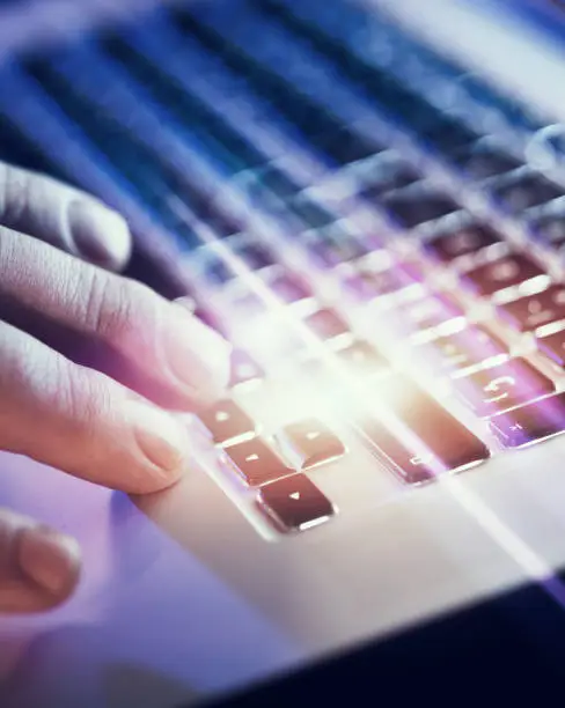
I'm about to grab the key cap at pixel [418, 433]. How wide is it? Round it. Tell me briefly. The key cap at pixel [418, 433] is approximately 2 cm in width.
